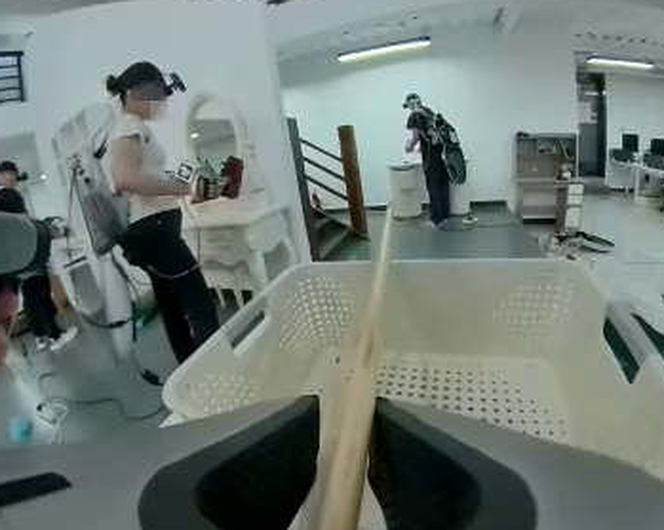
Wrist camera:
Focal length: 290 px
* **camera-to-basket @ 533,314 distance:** 30cm
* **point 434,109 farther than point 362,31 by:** 56cm
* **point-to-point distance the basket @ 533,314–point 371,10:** 326cm
